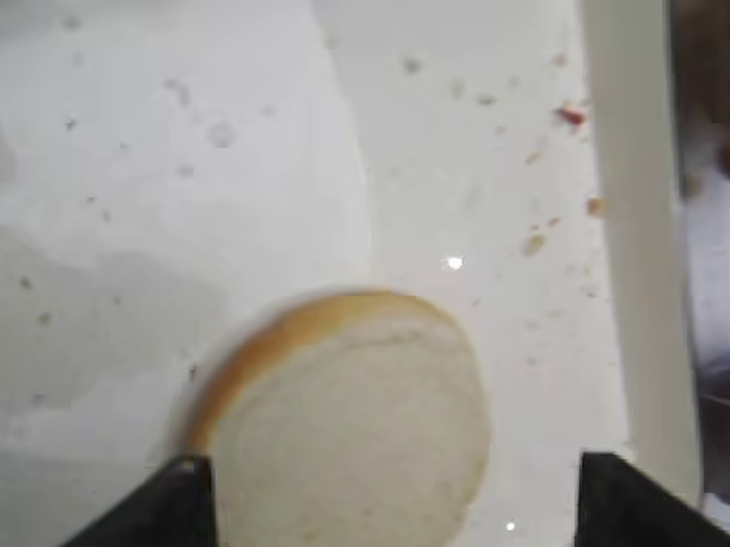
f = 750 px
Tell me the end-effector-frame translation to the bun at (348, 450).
left 13 millimeters, down 42 millimeters, forward 90 millimeters
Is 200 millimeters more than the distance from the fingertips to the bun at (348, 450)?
yes
